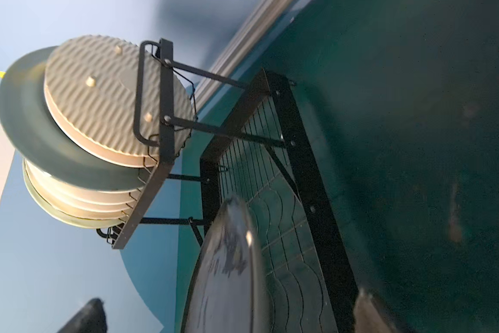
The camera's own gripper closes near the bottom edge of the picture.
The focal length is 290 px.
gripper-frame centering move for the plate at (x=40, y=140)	19 cm left and 5 cm down
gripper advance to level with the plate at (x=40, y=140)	22 cm
